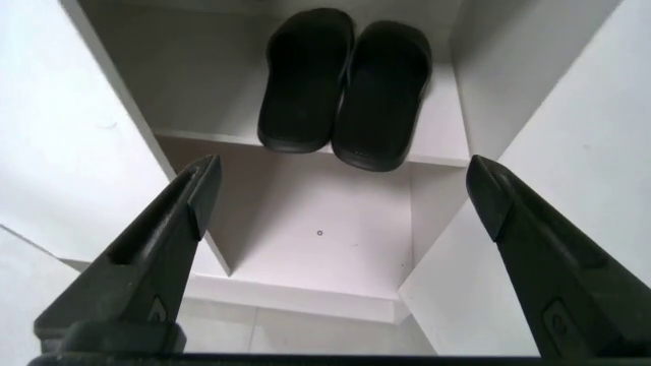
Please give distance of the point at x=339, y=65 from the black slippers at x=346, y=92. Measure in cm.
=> 3.5
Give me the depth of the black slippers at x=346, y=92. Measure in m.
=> 0.339
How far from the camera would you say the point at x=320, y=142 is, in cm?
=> 31.6
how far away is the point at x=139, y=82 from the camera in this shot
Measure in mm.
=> 383
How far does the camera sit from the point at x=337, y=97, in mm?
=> 339
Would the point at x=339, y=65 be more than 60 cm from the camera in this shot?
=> no
